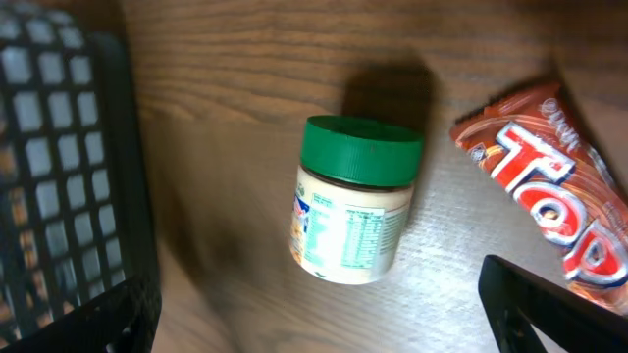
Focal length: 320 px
### To aim at the jar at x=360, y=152, where should the TCP go, across and up or down, in cm?
2.3 centimeters right and 1.9 centimeters up.

### I want to know how far the jar is from the camera. (in cm)
14.8 centimeters.

